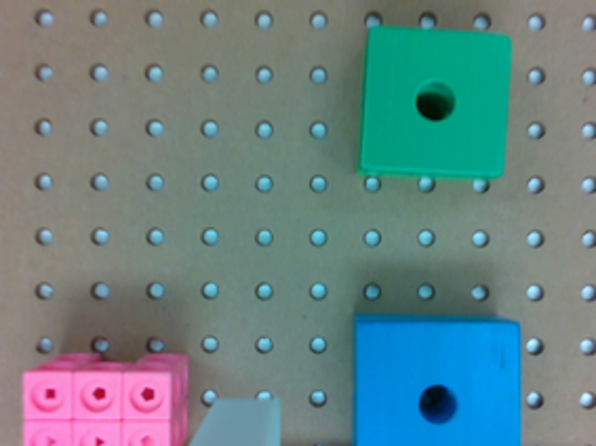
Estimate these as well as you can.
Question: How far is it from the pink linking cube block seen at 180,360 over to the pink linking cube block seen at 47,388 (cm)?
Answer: 5.5 cm

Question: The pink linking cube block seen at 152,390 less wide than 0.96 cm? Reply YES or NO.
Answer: NO

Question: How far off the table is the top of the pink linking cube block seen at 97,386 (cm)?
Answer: 3.9 cm

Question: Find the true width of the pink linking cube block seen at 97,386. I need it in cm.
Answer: 1.9 cm

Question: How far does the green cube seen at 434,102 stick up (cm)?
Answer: 3.1 cm

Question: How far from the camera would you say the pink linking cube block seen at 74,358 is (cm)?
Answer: 28.9 cm

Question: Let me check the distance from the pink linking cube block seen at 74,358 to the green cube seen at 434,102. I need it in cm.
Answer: 19.7 cm

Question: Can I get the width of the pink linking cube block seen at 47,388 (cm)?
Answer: 1.8 cm

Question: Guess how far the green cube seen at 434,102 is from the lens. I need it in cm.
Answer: 29.0 cm

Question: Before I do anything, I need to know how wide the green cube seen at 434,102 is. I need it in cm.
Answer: 6.0 cm

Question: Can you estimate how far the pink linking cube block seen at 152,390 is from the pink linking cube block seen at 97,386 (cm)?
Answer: 2.2 cm

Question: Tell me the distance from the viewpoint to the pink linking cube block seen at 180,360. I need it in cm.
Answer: 28.9 cm

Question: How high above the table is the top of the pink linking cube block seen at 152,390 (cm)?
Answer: 3.9 cm

